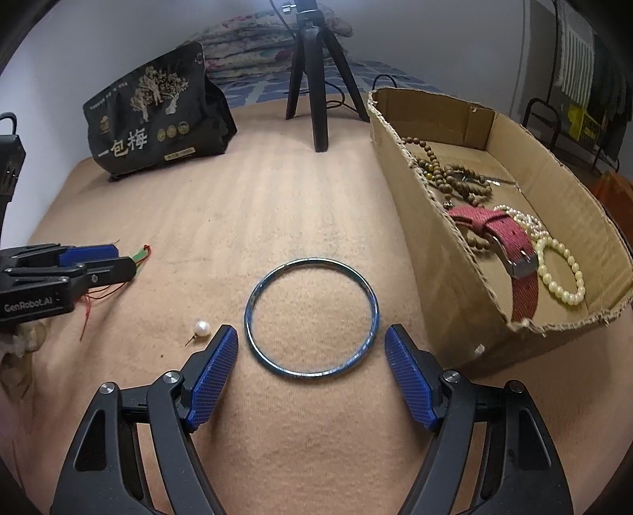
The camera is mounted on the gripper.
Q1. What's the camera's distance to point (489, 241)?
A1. I'd say 7.3 centimetres.

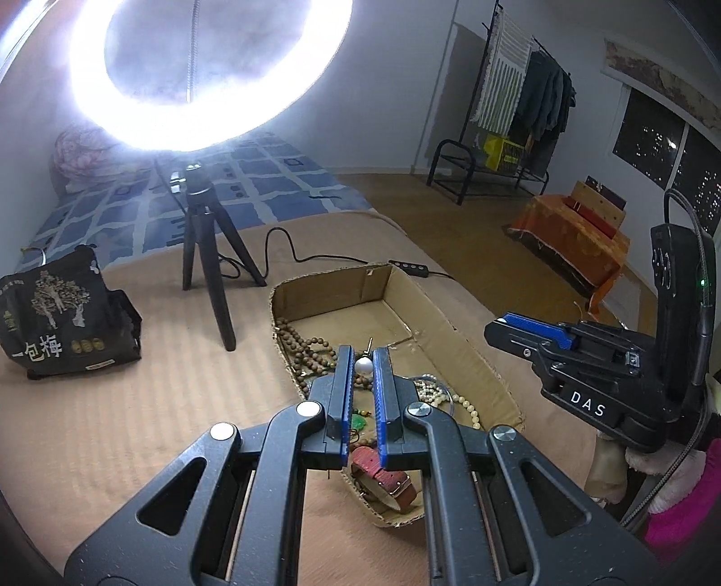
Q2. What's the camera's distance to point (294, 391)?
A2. I'd say 26.8 centimetres.

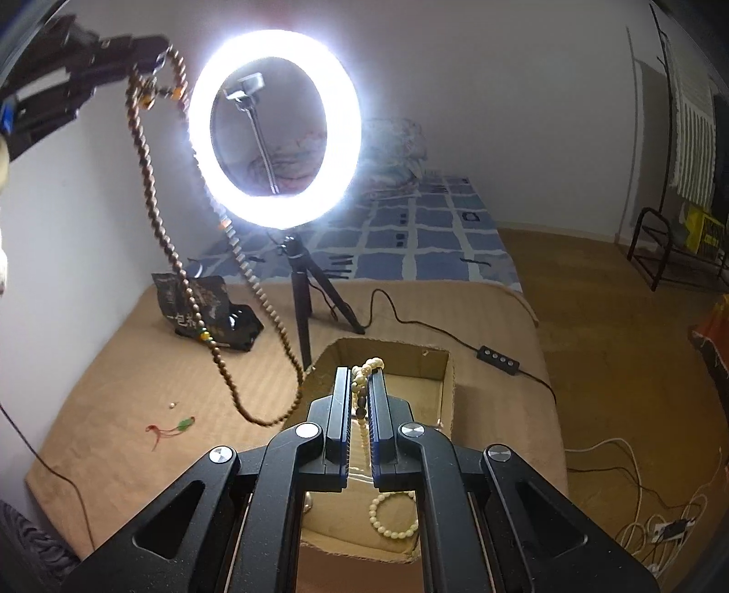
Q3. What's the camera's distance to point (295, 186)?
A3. I'd say 30.4 centimetres.

